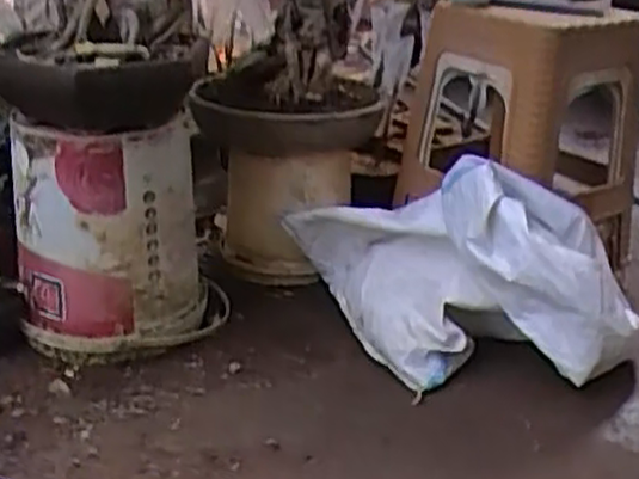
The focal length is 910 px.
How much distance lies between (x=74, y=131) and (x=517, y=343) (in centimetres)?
80.5

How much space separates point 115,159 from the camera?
1472mm

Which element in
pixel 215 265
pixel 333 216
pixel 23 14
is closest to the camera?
pixel 333 216

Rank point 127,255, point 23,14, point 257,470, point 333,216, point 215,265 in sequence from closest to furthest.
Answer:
point 257,470 → point 127,255 → point 333,216 → point 215,265 → point 23,14

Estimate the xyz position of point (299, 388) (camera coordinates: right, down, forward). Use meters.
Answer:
(-0.033, 0.243, 1.475)

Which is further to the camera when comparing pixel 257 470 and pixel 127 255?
pixel 127 255

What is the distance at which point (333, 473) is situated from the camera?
4.314 ft

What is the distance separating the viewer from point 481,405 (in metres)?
1.400

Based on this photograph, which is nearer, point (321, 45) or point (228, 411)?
point (228, 411)

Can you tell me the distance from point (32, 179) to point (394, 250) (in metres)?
0.643

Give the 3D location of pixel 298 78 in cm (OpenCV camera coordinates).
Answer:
(-5.5, -41.5, 232.9)

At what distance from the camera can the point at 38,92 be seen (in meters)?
1.476

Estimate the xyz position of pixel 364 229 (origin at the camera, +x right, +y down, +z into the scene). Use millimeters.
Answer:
(87, -18, 1728)

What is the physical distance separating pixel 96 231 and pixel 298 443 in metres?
0.483

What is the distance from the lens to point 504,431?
134.6cm

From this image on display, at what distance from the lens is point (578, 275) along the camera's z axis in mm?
1392

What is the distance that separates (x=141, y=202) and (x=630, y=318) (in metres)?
0.826

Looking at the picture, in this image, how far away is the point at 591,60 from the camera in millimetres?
1522

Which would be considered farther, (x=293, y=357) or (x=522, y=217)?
(x=293, y=357)

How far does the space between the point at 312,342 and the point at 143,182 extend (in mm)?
415

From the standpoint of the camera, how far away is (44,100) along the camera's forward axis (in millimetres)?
1474

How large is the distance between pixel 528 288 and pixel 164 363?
0.603m

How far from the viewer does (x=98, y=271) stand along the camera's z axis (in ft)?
4.984
